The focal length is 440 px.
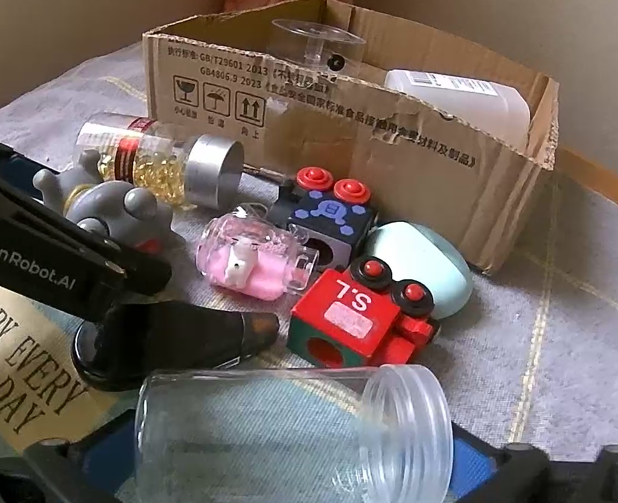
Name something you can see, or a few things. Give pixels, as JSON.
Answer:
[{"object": "clear jar", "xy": [291, 443]}]

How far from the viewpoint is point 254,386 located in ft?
0.380

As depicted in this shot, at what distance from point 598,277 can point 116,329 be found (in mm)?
297

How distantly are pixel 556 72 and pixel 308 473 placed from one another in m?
0.933

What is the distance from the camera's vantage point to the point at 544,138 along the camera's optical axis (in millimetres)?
238

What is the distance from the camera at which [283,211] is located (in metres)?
0.222

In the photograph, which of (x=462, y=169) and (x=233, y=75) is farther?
(x=233, y=75)

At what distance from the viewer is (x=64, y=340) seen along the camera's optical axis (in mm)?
173

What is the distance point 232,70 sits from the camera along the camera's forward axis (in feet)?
0.786

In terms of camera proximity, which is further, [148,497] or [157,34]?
[157,34]

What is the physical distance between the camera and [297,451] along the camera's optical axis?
0.107 metres

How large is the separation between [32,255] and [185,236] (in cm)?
11.9

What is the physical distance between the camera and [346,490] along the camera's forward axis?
0.106 m

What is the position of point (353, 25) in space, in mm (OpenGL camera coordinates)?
(48, 236, -424)

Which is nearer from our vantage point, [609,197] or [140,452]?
[140,452]

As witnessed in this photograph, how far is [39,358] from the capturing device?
16.3 centimetres

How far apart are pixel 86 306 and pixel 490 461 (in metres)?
0.125

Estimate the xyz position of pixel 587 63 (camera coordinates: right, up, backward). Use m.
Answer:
(0.550, 0.391, -0.714)
